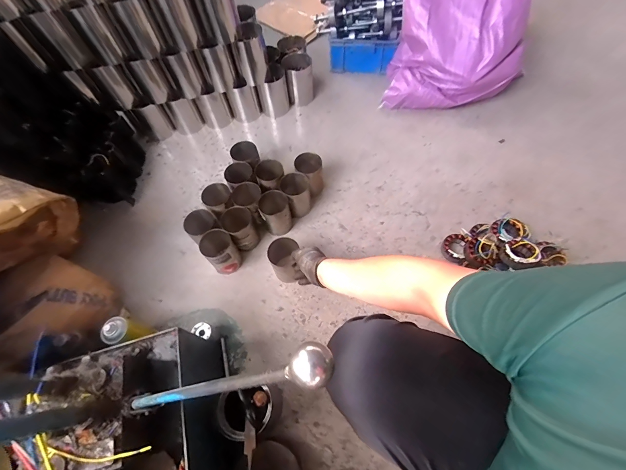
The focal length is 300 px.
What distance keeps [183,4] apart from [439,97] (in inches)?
36.79

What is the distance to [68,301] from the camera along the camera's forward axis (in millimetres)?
778

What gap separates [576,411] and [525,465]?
8.0 cm

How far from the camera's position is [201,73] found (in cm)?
107.2

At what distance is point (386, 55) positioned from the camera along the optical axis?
52.47 inches

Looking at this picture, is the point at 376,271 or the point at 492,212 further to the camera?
the point at 492,212

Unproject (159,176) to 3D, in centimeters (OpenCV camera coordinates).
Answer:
(-59.5, -22.7, 116.9)

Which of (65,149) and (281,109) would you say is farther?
(281,109)

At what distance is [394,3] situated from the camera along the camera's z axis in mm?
1131

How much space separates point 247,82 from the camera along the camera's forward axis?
1.14m

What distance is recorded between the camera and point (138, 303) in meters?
0.91

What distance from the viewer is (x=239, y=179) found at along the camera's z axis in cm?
102.6

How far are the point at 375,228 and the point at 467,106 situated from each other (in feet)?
2.15

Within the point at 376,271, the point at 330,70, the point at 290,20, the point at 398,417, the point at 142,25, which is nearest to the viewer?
the point at 398,417

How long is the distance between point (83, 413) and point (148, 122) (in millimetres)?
1074

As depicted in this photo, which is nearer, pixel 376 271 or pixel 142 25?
pixel 376 271

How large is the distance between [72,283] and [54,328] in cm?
13.1

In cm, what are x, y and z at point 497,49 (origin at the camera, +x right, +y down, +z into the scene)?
(63.2, -63.5, 103.8)

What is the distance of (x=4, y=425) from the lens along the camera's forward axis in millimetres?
351

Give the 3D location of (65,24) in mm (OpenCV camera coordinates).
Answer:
(-711, -603, 868)

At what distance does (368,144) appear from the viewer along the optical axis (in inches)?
44.59

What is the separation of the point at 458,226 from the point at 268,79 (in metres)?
0.88

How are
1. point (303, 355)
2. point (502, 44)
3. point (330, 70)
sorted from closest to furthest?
point (303, 355)
point (502, 44)
point (330, 70)
